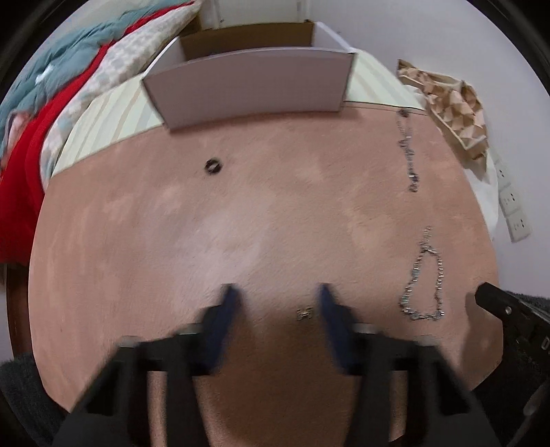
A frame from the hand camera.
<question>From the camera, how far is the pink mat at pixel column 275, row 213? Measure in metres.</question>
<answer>0.146 m</answer>
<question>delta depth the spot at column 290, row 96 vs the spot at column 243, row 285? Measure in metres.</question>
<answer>0.034 m</answer>
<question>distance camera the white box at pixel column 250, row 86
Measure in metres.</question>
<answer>0.148 m</answer>
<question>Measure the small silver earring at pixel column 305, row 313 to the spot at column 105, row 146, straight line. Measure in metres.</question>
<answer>0.286 m</answer>
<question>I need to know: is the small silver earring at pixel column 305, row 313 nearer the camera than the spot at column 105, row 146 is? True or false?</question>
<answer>true</answer>
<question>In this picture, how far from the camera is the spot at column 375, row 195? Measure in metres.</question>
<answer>0.151 m</answer>
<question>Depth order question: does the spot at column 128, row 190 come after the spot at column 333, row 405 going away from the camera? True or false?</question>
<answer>true</answer>
